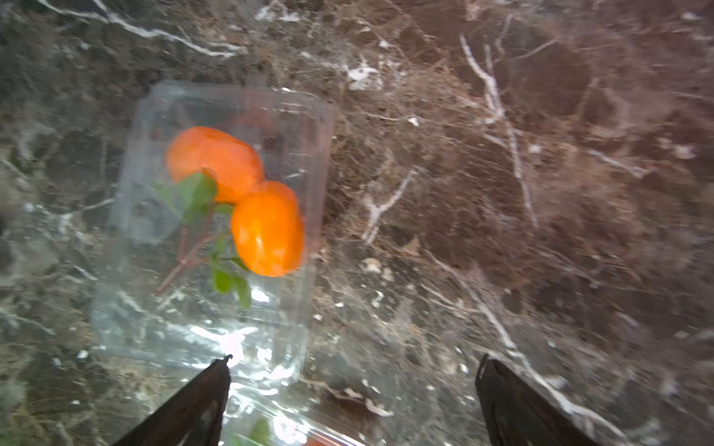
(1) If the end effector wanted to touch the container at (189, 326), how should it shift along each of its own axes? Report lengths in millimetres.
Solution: Left 142 millimetres / down 77 millimetres / forward 93 millimetres.
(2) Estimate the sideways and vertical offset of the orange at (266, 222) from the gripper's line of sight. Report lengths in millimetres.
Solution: Left 56 millimetres / up 21 millimetres.
